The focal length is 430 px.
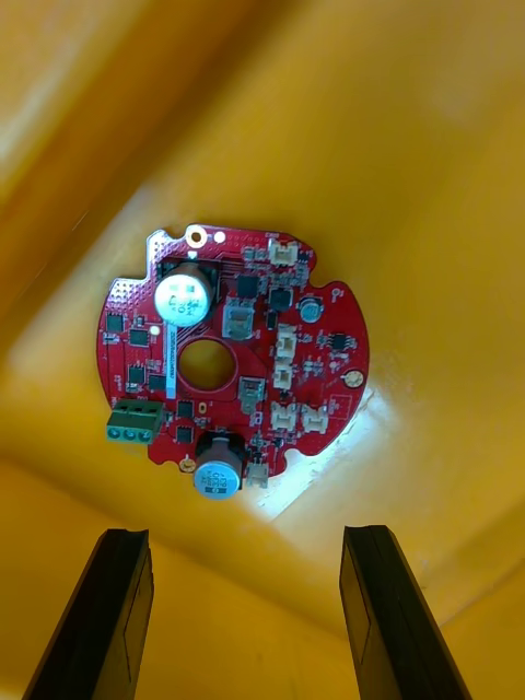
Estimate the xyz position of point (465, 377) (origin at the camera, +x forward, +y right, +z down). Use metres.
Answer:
(0.171, 0.085, 0.015)

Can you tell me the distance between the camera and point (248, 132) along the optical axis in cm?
12.7

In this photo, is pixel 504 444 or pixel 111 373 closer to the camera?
pixel 111 373

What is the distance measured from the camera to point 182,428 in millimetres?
151

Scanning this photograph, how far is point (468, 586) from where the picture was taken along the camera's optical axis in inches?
8.81

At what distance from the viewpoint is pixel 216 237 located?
0.420ft

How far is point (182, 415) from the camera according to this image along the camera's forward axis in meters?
0.149

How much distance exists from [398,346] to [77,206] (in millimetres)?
120

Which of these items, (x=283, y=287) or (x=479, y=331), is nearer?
(x=283, y=287)

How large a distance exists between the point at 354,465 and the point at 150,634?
100 mm

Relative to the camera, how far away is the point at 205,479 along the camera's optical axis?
14.0 cm

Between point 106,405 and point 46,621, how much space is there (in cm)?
6.9

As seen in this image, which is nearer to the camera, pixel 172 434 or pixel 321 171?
pixel 321 171

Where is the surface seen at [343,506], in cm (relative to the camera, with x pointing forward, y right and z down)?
(18.9, 4.1, 7.4)

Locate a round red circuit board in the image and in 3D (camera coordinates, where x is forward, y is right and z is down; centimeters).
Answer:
(316, 351), at (14.0, 2.1, 0.4)

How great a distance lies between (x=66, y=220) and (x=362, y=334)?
9.7 cm

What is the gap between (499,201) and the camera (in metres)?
0.145

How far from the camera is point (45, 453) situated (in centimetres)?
16.0
